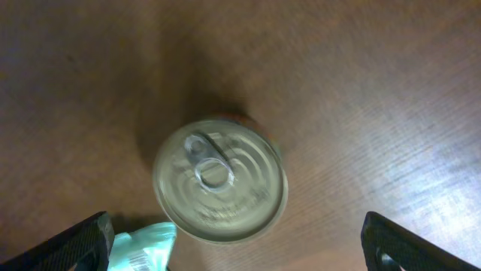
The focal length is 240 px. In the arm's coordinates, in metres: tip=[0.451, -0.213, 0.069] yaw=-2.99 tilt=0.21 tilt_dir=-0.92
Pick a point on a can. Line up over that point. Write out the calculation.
Can: at (221, 180)
Going straight down, the gripper lands at: (245, 179)
Gap right in the image ≈ -0.013 m
Gap up in the image ≈ -0.001 m
Image right, in the arm's axes = (cos(yaw), sin(yaw)) = (cos(-2.99), sin(-2.99)) = (-0.989, -0.151)
Image up, in the arm's axes = (-sin(yaw), cos(yaw)) = (0.151, -0.989)
Move = gap right * image right + gap up * image up = -0.013 * (-0.989, -0.151) + (-0.001) * (0.151, -0.989) = (0.013, 0.003) m
Target = tip + move = (0.451, -0.213) + (0.013, 0.003) = (0.464, -0.210) m
Distance to move = sqrt(0.013^2 + 0.003^2) = 0.013 m
Lined up to begin with (within 0.02 m)? 0.013 < 0.02, so yes
